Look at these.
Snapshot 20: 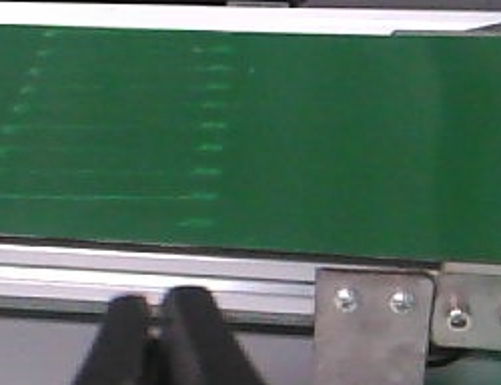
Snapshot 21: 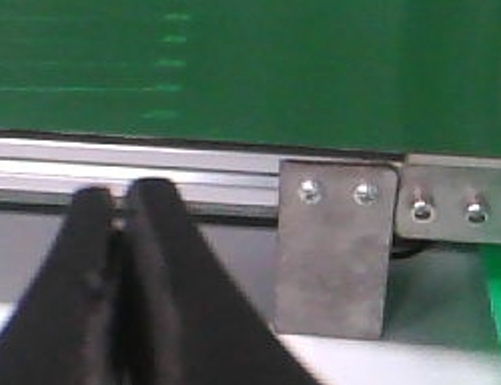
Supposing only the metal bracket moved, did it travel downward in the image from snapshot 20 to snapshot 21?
no
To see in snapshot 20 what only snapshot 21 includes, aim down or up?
down
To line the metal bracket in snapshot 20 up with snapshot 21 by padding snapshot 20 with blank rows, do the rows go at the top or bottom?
bottom
